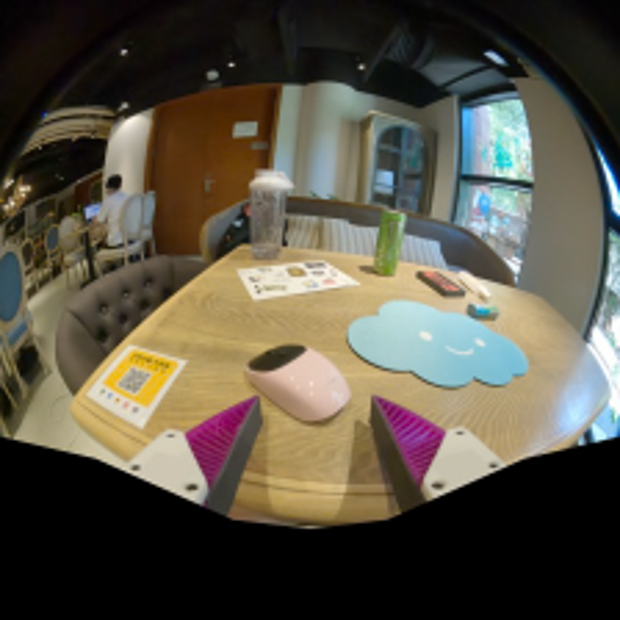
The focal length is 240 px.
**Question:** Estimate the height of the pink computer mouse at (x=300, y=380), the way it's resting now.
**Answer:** 3.2 centimeters

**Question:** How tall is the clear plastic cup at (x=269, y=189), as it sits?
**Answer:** 20.1 centimeters

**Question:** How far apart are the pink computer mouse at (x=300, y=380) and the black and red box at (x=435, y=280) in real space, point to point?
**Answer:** 45.8 centimeters

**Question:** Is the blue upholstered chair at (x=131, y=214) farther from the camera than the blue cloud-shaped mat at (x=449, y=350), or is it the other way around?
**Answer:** the blue upholstered chair

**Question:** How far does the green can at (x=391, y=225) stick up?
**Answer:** 14.8 centimeters

